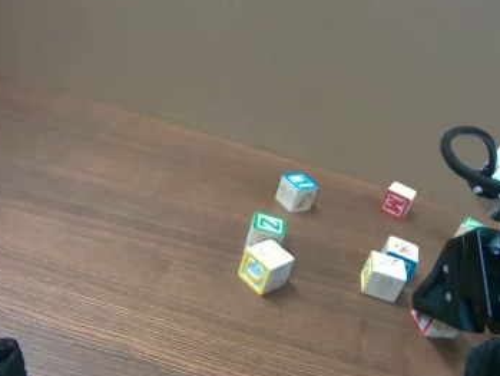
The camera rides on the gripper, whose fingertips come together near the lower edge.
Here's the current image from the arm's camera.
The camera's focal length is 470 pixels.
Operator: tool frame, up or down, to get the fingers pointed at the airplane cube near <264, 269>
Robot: Down
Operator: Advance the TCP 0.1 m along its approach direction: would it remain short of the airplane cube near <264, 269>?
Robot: Yep
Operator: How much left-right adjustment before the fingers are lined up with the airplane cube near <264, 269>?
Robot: 0.008 m right
